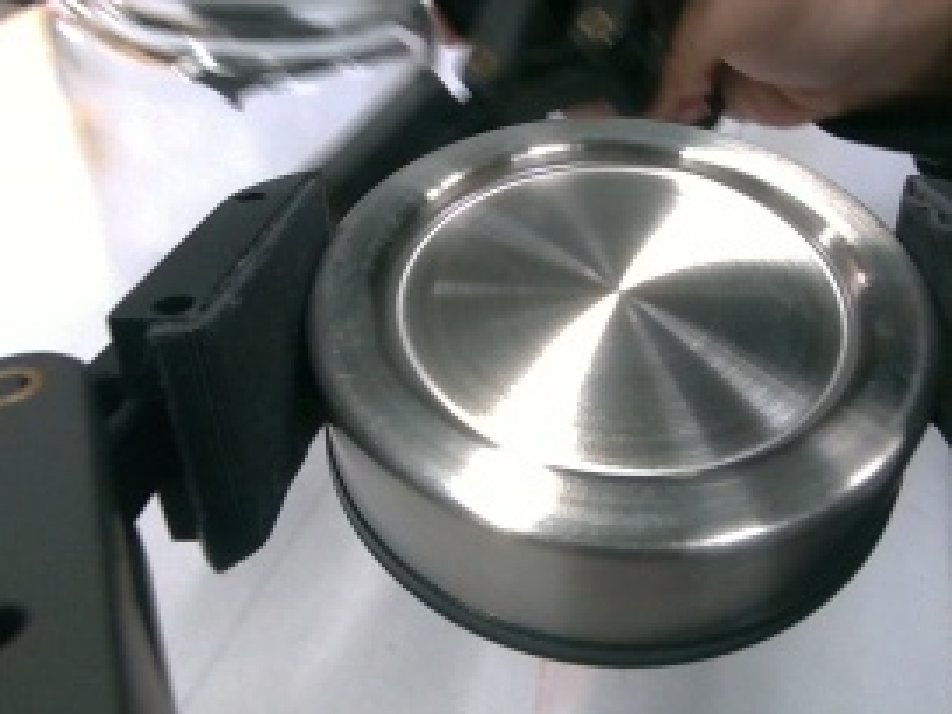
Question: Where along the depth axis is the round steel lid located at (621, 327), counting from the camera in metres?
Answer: 0.092

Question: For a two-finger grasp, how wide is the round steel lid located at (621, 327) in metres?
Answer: 0.068

